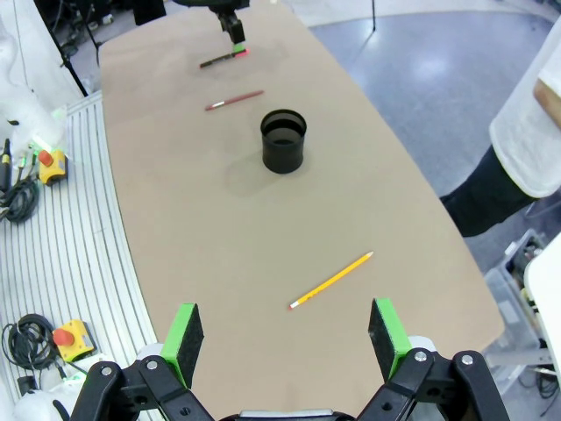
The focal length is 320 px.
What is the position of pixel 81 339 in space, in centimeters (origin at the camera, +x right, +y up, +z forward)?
(-43.4, -26.4, 56.7)

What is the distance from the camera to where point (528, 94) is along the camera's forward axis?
609mm

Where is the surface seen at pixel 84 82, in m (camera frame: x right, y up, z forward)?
(-1.493, 1.028, 1.953)

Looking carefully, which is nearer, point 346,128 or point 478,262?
point 346,128

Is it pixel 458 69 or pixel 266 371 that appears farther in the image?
pixel 458 69

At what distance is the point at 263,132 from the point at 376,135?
26.5 centimetres

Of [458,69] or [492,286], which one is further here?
[458,69]

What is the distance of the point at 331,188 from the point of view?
612 millimetres

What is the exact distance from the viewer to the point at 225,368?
0.487 metres

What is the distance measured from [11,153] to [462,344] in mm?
1273

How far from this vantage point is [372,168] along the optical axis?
0.629m

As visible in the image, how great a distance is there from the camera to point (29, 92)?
2.146 feet

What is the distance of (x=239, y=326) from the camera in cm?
51.5

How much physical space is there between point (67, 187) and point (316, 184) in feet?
2.285

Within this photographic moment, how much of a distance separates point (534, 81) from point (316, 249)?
2.319ft

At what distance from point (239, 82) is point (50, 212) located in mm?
632

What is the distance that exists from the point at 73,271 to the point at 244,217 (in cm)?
48.3

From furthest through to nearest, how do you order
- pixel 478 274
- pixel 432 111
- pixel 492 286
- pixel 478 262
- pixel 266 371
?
pixel 432 111 > pixel 478 262 > pixel 492 286 > pixel 478 274 > pixel 266 371

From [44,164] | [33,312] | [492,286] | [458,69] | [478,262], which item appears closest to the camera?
[33,312]

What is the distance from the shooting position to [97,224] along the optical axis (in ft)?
2.381

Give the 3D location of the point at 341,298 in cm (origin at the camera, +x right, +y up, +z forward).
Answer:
(10.3, -13.8, 53.3)

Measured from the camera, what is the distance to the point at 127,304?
2.145 ft

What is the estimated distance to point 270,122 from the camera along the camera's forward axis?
22.52 inches
